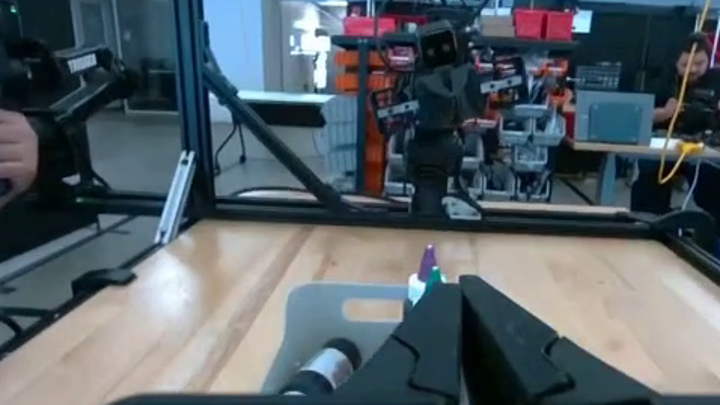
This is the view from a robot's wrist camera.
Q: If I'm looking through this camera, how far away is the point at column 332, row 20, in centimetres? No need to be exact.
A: 495 centimetres.
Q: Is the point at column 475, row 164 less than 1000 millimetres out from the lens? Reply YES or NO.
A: NO.
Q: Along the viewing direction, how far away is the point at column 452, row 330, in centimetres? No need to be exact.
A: 8 centimetres.
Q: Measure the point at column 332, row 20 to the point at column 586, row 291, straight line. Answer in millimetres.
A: 4827 millimetres.
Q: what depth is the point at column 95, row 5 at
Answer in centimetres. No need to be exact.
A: 500 centimetres.
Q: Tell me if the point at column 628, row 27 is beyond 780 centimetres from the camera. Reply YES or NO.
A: NO.
